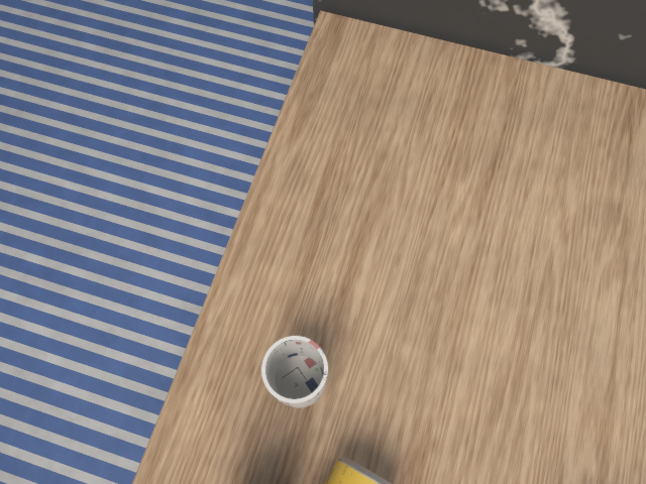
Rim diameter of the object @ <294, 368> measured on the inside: 44 mm
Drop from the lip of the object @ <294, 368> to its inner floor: 63 mm
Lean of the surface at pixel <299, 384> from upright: 90 deg
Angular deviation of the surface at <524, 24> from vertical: 0 deg
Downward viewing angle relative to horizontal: 69 deg
